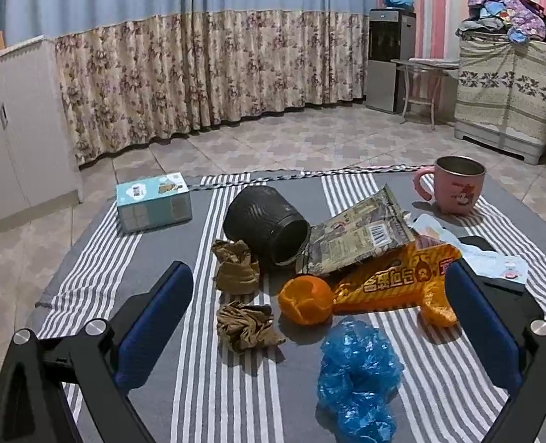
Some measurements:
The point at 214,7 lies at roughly 186 centimeters from the camera.
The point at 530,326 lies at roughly 6 centimeters from the camera.
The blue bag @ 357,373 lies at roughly 18 centimeters from the camera.
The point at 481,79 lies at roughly 160 centimeters from the camera.
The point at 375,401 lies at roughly 17 centimeters from the camera.
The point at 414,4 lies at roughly 213 centimeters from the camera.
